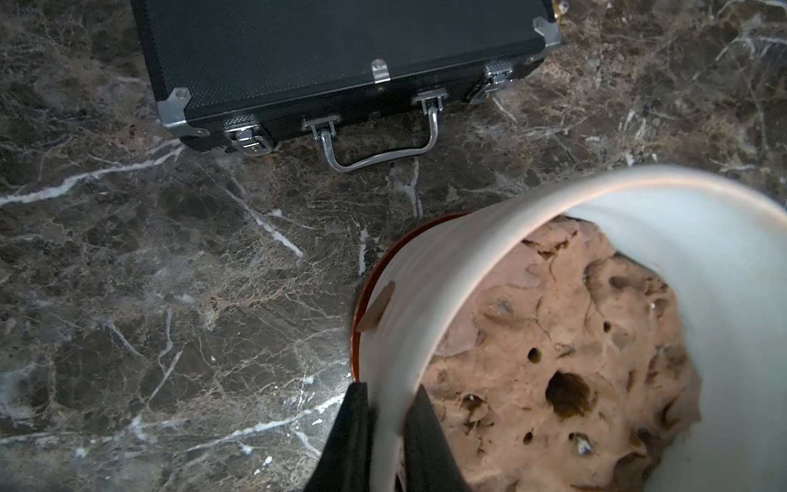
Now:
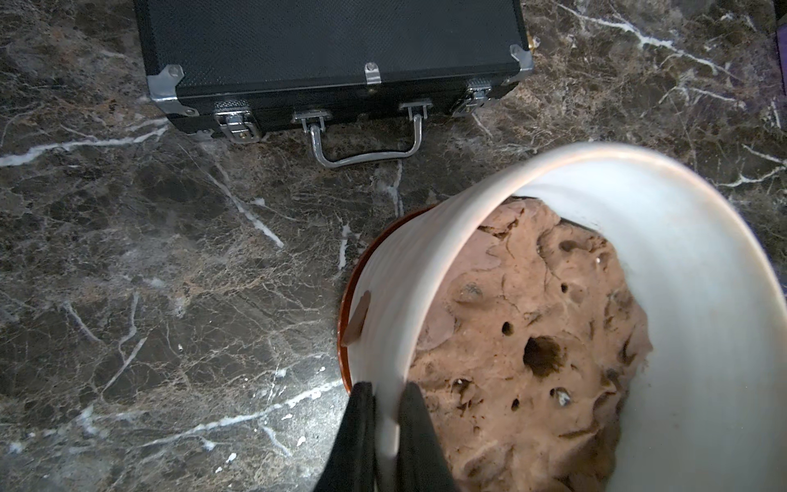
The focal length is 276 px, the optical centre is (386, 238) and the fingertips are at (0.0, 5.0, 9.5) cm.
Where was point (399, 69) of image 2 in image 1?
[408, 62]
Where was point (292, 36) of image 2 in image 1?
[294, 41]
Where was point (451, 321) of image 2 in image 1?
[474, 333]
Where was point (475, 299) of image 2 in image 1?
[504, 316]
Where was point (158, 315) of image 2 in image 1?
[190, 329]
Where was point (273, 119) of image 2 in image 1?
[283, 129]
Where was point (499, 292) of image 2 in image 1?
[532, 314]
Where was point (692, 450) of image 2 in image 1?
out of view
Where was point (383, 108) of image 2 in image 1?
[394, 104]
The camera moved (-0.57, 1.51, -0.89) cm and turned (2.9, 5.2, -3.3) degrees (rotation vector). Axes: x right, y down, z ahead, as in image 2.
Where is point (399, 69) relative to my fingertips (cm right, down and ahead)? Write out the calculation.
In image 1: (408, 62)
Lens distortion: small, but non-square pixels can throw off triangulation
Depth by eye ≈ 21.7 cm
Right of the camera ≈ 1.0 cm
Down from the camera ≈ -12.4 cm
Offset = (right, down, depth) - fingertips = (1.0, -12.4, 21.7) - (0.0, 5.0, 9.5) = (1.0, -17.4, 12.2) cm
Between the fingers? no
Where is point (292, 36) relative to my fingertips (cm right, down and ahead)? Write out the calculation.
In image 1: (294, 41)
Lens distortion: small, but non-square pixels can throw off triangulation
Depth by eye ≈ 20.1 cm
Right of the camera ≈ -6.9 cm
Down from the camera ≈ -13.8 cm
Offset = (right, down, depth) - fingertips = (-6.9, -13.8, 20.1) - (0.0, 5.0, 9.5) = (-6.9, -18.8, 10.6) cm
Between the fingers? no
